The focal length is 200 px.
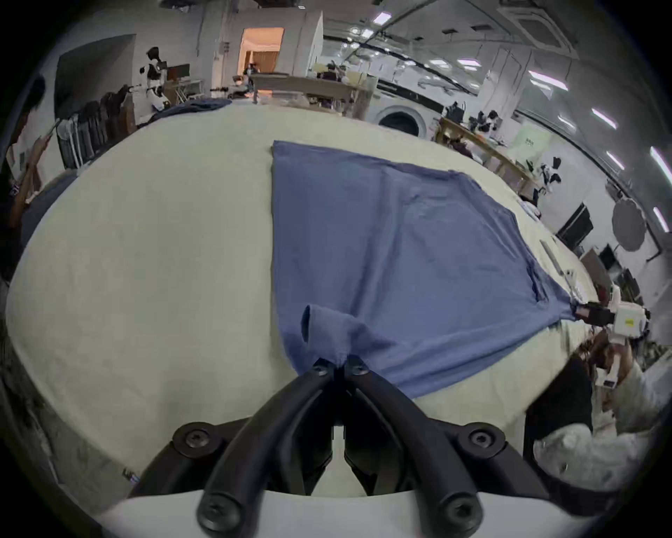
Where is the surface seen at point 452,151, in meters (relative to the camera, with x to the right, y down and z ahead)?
(0.692, -0.707, 0.927)

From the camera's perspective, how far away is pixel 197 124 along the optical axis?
1.302ft

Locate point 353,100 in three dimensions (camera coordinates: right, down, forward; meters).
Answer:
(0.142, -1.388, 1.246)

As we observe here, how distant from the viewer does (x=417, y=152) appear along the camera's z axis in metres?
0.62

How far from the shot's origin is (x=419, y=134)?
1.30 meters

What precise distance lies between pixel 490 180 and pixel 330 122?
34.90 inches

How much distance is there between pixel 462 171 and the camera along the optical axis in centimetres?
66.3

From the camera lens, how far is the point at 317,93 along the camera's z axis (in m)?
1.18

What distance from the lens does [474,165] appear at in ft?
2.92

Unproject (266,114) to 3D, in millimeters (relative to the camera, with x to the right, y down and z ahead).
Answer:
(-255, -566, 551)

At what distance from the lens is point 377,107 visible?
44.39 inches

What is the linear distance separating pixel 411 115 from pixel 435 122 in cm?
22.0

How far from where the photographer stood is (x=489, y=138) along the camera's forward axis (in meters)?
2.85

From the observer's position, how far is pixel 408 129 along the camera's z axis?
1290mm

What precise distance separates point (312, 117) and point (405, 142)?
0.39m
